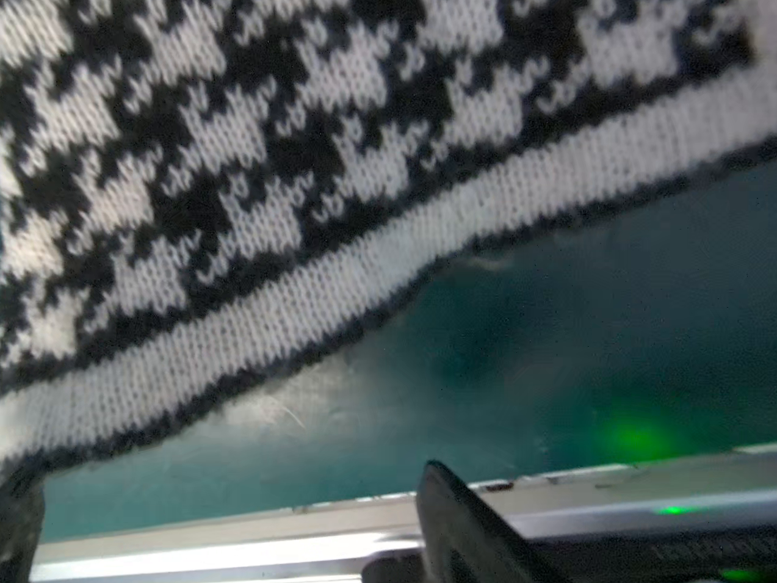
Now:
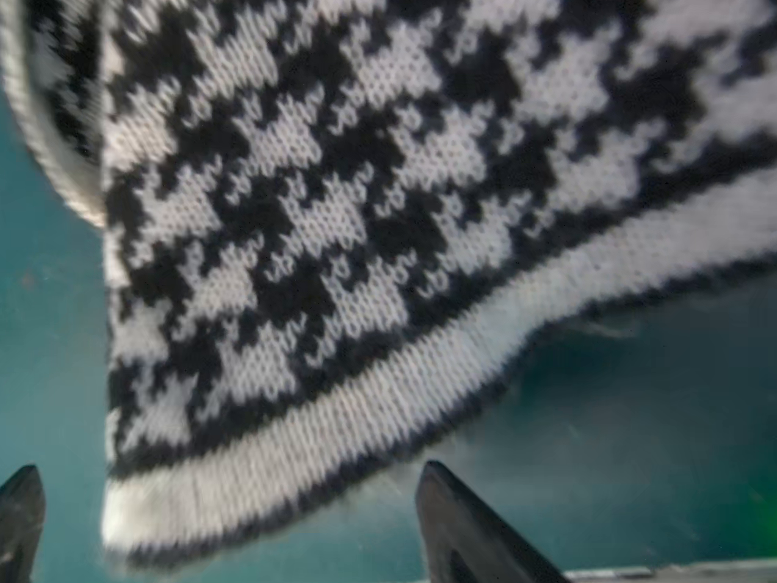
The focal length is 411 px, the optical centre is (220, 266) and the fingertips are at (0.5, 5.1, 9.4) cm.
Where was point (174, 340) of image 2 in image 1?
[69, 254]
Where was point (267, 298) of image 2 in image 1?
[163, 213]
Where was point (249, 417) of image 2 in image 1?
[136, 329]
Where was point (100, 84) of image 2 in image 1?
out of view
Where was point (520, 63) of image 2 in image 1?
out of view
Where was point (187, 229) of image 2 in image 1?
[83, 135]
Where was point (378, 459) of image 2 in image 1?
[257, 375]
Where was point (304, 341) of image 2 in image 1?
[197, 257]
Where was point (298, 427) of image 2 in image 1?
[184, 342]
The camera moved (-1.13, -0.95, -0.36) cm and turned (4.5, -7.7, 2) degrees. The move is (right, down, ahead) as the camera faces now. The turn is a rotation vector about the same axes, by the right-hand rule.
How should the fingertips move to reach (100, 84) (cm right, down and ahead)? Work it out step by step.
Match in image 1: out of view, so can't triangulate
Depth by eye ≈ 12.1 cm
Right of the camera ≈ -3.5 cm
Down from the camera ≈ -5.0 cm
From the fingertips = (right, down, depth) − fingertips = (-3.5, -5.0, 12.1) − (0.5, 5.1, 9.4) = (-4.0, -10.1, 2.7) cm
Between the fingers? no
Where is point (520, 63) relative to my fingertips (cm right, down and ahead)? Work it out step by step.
Match in image 1: out of view, so can't triangulate
Depth by eye ≈ 9.3 cm
Right of the camera ≈ 6.8 cm
Down from the camera ≈ -4.3 cm
From the fingertips = (right, down, depth) − fingertips = (6.8, -4.3, 9.3) − (0.5, 5.1, 9.4) = (6.3, -9.4, -0.1) cm
Between the fingers? no
